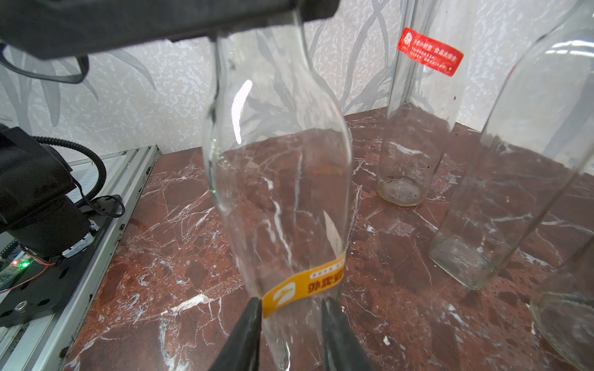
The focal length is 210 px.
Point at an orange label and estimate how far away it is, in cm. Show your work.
Location: (423, 49)
Edges: (400, 39), (458, 65)
Span in the image = sqrt((458 - 400)^2 + (65 - 39)^2) = 64 px
Physical span ≈ 6.7 cm
Distance from the camera = focal length * physical span / span in the image = 210 * 6.7 / 64 = 22.0 cm
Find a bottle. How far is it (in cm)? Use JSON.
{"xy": [533, 152], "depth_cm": 13.7}
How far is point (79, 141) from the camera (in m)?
0.515
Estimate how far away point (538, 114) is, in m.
0.131
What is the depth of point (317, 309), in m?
0.107
